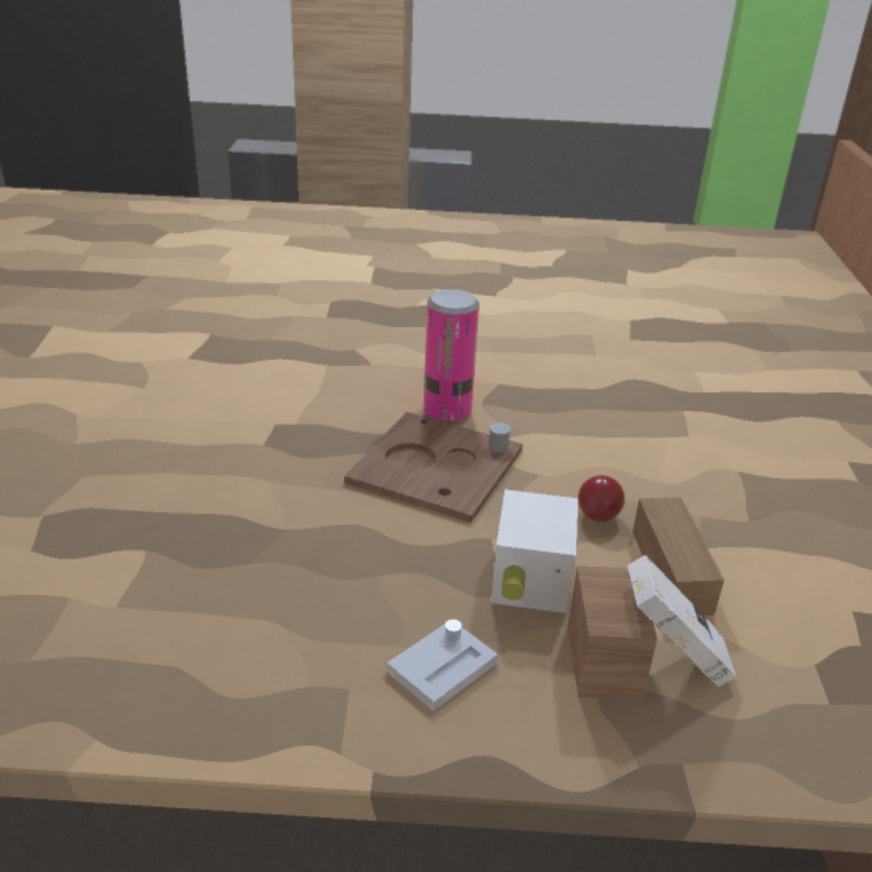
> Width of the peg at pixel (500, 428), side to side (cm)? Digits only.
2
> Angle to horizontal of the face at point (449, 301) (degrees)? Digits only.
2
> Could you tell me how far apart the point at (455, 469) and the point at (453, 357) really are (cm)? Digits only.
12
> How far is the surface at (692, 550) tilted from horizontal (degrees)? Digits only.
0
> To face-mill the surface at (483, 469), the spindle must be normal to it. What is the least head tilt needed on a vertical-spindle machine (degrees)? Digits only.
0
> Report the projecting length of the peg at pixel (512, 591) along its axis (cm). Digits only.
2
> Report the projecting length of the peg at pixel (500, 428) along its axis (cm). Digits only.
2
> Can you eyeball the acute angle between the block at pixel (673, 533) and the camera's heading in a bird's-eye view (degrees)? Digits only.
7
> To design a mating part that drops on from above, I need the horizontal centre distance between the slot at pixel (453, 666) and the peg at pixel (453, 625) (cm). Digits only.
3
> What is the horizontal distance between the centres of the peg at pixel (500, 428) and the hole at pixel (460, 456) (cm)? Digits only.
4
